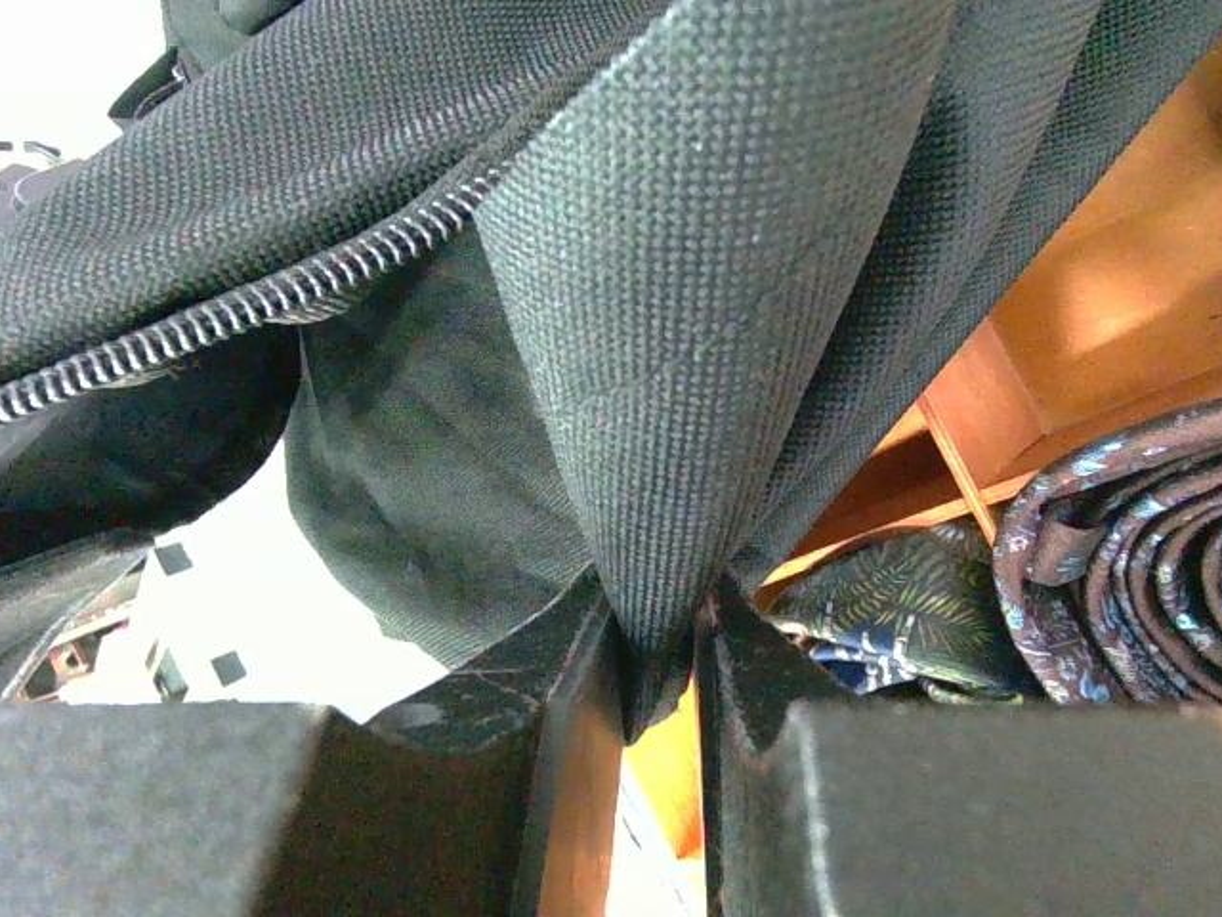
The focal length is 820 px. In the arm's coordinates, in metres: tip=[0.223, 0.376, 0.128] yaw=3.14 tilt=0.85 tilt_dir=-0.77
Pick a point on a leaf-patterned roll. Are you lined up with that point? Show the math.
Leaf-patterned roll: at (904, 604)
Spot straight below the gripper: (912, 435)
Gap right in the image ≈ 0.028 m
Gap up in the image ≈ -0.018 m
Image right, in the arm's axes = (cos(yaw), sin(yaw)) = (cos(3.14), sin(3.14)) = (-1.000, 0.002)
Image up, in the arm's axes = (-sin(yaw), cos(yaw)) = (-0.002, -1.000)
Move = gap right × image right + gap up × image up = 0.028 × (-1.000, 0.002) + (-0.018) × (-0.002, -1.000) = (-0.028, 0.018) m
New position = tip + move = (0.223, 0.376) + (-0.028, 0.018) = (0.195, 0.394) m
Length of the move = √((-0.028)² + 0.018²) = 0.033 m
Lined up (within 0.02 m)? 0.033 ≥ 0.02, so no
